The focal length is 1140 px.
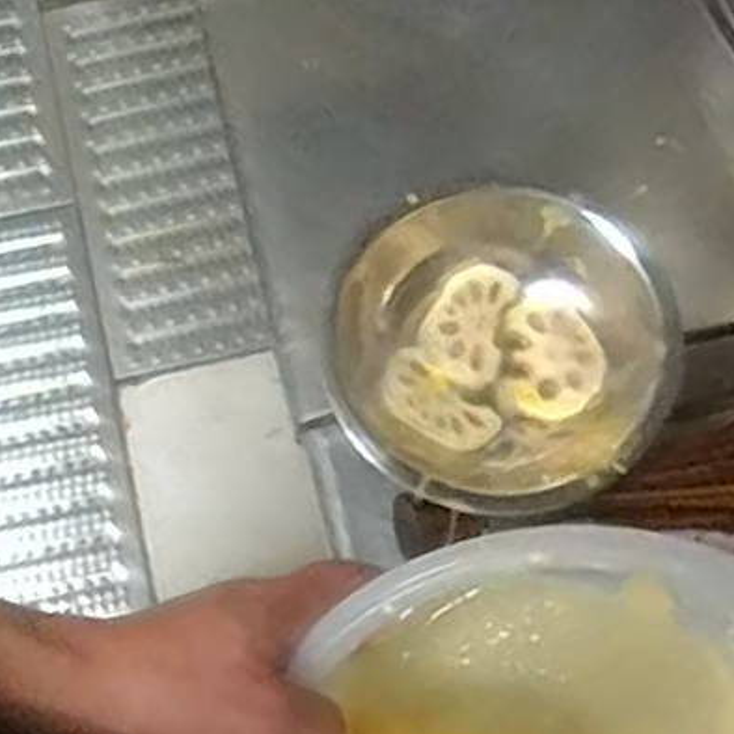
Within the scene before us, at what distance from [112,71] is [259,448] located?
56.5 cm

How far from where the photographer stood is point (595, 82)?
0.730m

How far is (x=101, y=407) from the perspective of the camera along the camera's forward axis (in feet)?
4.621

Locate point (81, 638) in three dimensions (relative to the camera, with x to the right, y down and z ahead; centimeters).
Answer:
(-10.5, 9.9, 40.5)

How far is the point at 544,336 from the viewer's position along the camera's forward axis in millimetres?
682

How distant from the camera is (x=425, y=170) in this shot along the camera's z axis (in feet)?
2.384

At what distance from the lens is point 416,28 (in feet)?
2.510

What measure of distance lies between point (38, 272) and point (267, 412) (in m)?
0.355

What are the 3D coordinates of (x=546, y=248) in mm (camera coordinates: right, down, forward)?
(102, -68, 680)

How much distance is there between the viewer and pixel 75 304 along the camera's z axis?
1448 mm

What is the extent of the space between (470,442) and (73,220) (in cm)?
96.6

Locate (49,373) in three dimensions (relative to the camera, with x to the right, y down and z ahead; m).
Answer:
(-0.404, 0.008, 1.412)

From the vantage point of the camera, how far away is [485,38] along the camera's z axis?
0.759m

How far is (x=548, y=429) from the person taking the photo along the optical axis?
671mm

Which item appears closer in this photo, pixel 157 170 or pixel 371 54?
pixel 371 54

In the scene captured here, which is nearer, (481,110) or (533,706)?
(533,706)

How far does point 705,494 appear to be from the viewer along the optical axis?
2.175ft

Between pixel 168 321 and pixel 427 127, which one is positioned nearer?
pixel 427 127

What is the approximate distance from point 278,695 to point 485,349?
1.046ft

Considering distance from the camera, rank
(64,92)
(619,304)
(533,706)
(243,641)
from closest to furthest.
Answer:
(243,641) → (533,706) → (619,304) → (64,92)

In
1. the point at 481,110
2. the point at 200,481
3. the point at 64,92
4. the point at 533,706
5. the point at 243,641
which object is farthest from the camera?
the point at 64,92

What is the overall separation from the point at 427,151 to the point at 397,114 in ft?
0.129

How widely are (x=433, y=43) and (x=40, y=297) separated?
83.4cm
